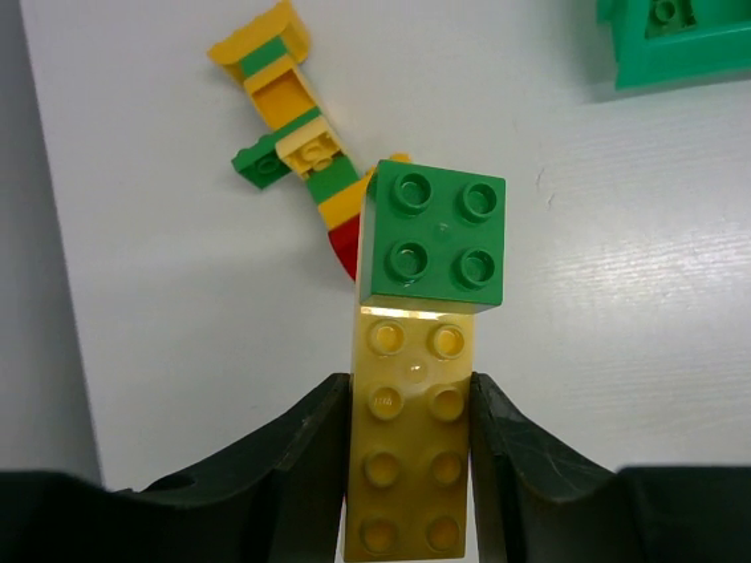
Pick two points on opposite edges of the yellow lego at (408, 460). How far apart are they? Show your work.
Actual span ≈ 6.2 cm
Endpoints: (403, 559), (416, 313)
Span in pixels = √((416 - 403)² + (559 - 313)²) = 246 px
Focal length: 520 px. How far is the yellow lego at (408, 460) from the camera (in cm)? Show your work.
Distance = focal length × actual span / span in pixels = 520 × 6.2 / 246 = 13.1 cm
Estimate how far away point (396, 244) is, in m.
0.116
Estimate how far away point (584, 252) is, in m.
0.351
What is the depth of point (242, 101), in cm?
36.3
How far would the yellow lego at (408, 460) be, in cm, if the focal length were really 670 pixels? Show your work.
Distance = focal length × actual span / span in pixels = 670 × 6.2 / 246 = 16.9 cm
